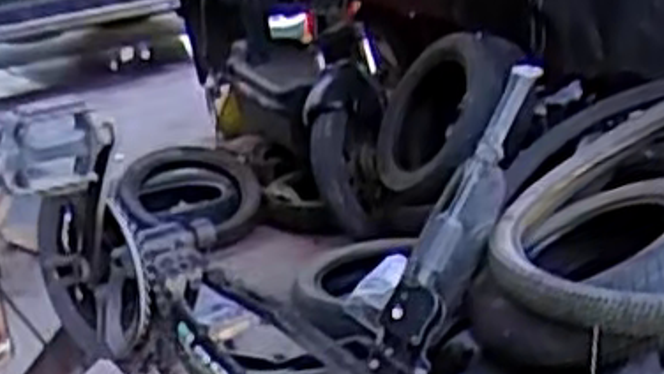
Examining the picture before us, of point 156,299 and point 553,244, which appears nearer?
point 156,299

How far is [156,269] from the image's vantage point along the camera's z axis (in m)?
1.11

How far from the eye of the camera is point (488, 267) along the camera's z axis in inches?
65.33

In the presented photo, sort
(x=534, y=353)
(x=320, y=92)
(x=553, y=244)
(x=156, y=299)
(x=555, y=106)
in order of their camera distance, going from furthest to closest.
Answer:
1. (x=320, y=92)
2. (x=555, y=106)
3. (x=553, y=244)
4. (x=534, y=353)
5. (x=156, y=299)

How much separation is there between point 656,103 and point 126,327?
1164 millimetres

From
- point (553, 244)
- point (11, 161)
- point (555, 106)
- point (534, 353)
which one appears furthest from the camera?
point (555, 106)

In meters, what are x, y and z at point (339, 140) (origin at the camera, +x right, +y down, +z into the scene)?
(0.019, -0.111, 2.664)

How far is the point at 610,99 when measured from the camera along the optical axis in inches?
82.56

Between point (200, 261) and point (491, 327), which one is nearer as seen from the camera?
point (200, 261)

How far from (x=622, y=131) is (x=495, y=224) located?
1.308 ft

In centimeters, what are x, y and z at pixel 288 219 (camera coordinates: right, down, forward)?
(-10.7, 8.2, 281.7)

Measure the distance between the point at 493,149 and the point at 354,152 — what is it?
158.3cm

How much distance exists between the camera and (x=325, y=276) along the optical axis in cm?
230.6

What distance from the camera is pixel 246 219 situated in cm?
292.9

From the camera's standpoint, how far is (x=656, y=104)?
193.4 cm

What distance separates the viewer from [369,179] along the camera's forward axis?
2.61 m

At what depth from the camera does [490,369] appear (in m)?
1.59

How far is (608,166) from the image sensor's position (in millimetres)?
1991

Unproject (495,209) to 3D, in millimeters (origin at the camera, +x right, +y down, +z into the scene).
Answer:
(249, 34, 1704)

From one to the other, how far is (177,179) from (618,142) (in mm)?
1339

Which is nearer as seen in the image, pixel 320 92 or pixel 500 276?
pixel 500 276

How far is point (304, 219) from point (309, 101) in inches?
11.33

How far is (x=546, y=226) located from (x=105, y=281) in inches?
36.44
